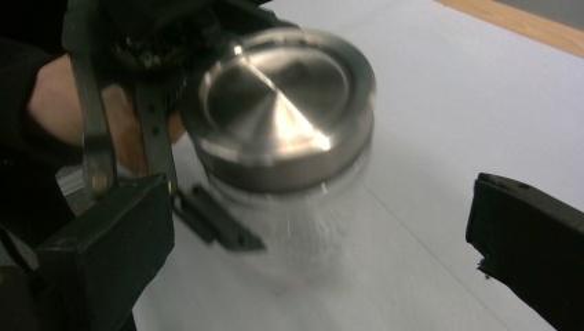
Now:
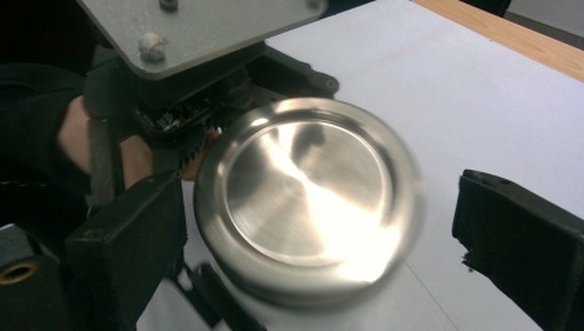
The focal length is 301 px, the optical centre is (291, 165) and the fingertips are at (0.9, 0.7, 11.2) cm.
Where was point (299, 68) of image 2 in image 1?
[263, 15]
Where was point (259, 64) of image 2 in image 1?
[225, 11]
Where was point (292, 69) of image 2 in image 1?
[257, 16]
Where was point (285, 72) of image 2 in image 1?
[251, 19]
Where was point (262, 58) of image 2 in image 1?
[225, 2]
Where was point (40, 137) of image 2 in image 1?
[8, 106]
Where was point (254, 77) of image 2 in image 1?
[223, 23]
